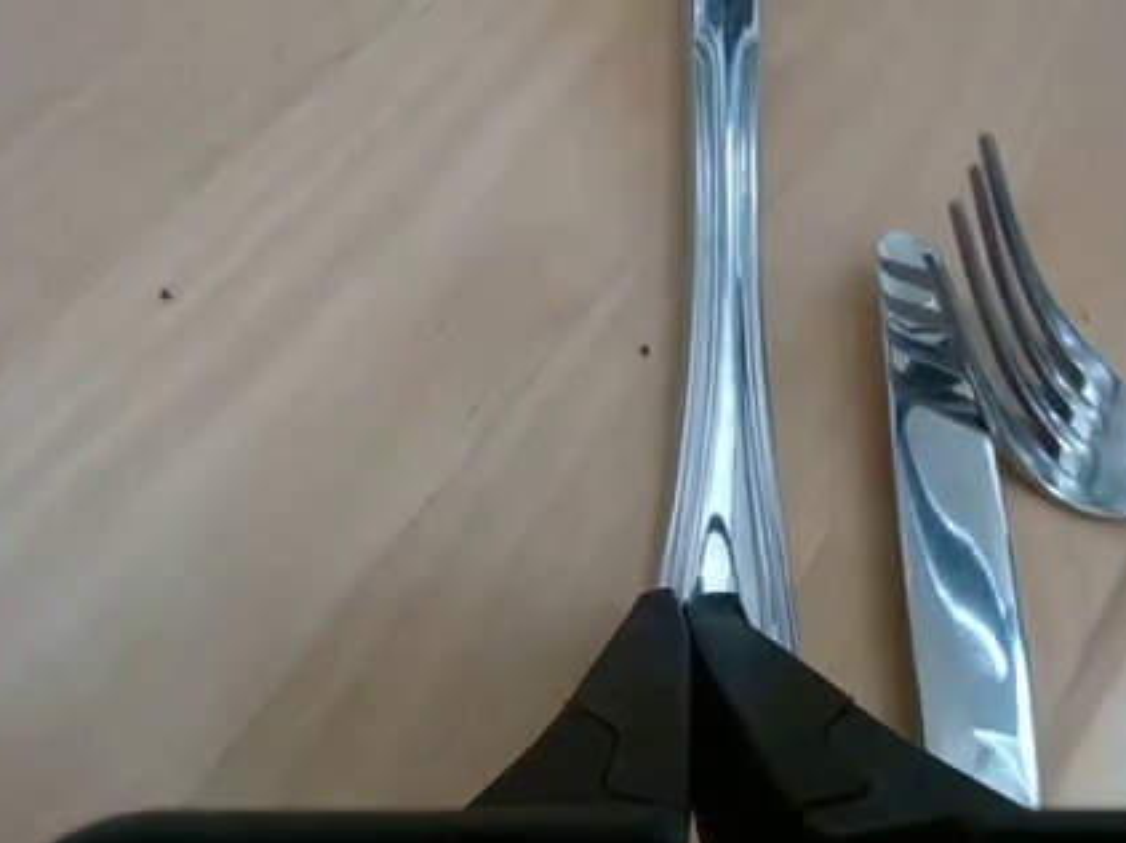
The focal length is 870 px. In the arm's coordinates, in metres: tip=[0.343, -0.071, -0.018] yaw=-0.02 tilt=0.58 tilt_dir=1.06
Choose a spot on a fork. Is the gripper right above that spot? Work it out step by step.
Fork: pixel (1089, 444)
Going straight down, the gripper lands at: (676, 639)
Offset right in the image ≈ 0.057 m
Offset up in the image ≈ 0.026 m
Image right, in the arm's axes = (cos(yaw), sin(yaw)) = (cos(-0.02), sin(-0.02)) = (1.000, -0.020)
Image up, in the arm's axes = (-sin(yaw), cos(yaw)) = (0.020, 1.000)
Move = offset right * image right + offset up * image up = 0.057 * (1.000, -0.020) + 0.026 * (0.020, 1.000) = (0.058, 0.025) m
Goal = tip + move = (0.343, -0.071) + (0.058, 0.025) = (0.401, -0.046) m
Length of the move = sqrt(0.058^2 + 0.025^2) = 0.063 m
Lined up (within 0.02 m)? 0.063 >= 0.02, so no
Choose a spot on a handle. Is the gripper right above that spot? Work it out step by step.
Handle: pixel (724, 558)
Going straight down, the gripper lands at: (676, 639)
Offset right in the image ≈ 0.003 m
Offset up in the image ≈ 0.009 m
Image right, in the arm's axes = (cos(yaw), sin(yaw)) = (cos(-0.02), sin(-0.02)) = (1.000, -0.020)
Image up, in the arm's axes = (-sin(yaw), cos(yaw)) = (0.020, 1.000)
Move = offset right * image right + offset up * image up = 0.003 * (1.000, -0.020) + 0.009 * (0.020, 1.000) = (0.003, 0.009) m
Goal = tip + move = (0.343, -0.071) + (0.003, 0.009) = (0.346, -0.062) m
Length of the move = sqrt(0.003^2 + 0.009^2) = 0.009 m
Lined up (within 0.02 m)? 0.009 < 0.02, so yes
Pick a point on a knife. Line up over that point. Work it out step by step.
Knife: pixel (953, 532)
Going straight down, the gripper lands at: (676, 639)
Offset right in the image ≈ 0.035 m
Offset up in the image ≈ 0.013 m
Image right, in the arm's axes = (cos(yaw), sin(yaw)) = (cos(-0.02), sin(-0.02)) = (1.000, -0.020)
Image up, in the arm's axes = (-sin(yaw), cos(yaw)) = (0.020, 1.000)
Move = offset right * image right + offset up * image up = 0.035 * (1.000, -0.020) + 0.013 * (0.020, 1.000) = (0.035, 0.012) m
Goal = tip + move = (0.343, -0.071) + (0.035, 0.012) = (0.378, -0.059) m
Length of the move = sqrt(0.035^2 + 0.012^2) = 0.037 m
Lined up to begin with (within 0.02 m)? 0.037 >= 0.02, so no
